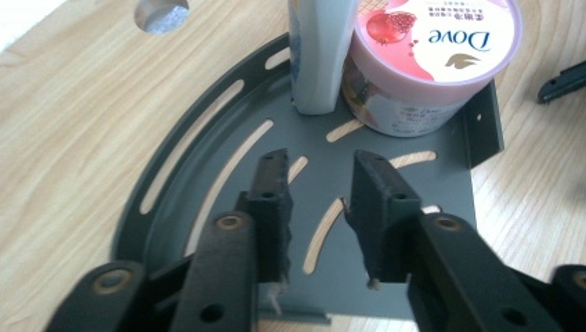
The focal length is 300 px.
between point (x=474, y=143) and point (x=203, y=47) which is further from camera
point (x=203, y=47)

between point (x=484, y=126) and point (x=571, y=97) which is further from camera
point (x=571, y=97)

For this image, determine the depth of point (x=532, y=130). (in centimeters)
22.5 cm

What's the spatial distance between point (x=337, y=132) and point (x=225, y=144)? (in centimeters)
8.5 cm

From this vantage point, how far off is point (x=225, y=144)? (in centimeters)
22.6 cm

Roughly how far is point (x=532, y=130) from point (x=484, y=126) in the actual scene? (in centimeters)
6.2 cm

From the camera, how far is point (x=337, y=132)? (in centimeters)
22.7 cm

